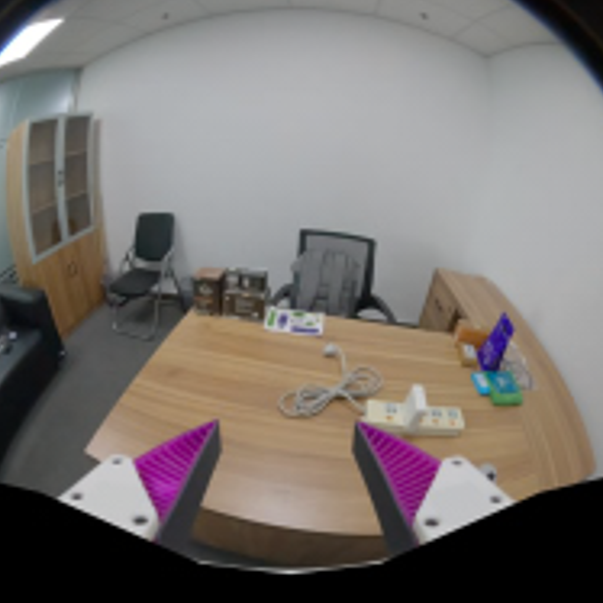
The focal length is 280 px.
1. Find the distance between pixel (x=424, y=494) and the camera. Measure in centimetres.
7.8 centimetres.
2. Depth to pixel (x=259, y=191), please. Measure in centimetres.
182.3 centimetres.
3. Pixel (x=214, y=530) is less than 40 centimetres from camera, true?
No.
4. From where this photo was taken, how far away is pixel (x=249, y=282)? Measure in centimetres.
86.9 centimetres.
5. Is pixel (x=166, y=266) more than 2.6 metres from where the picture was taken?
No.
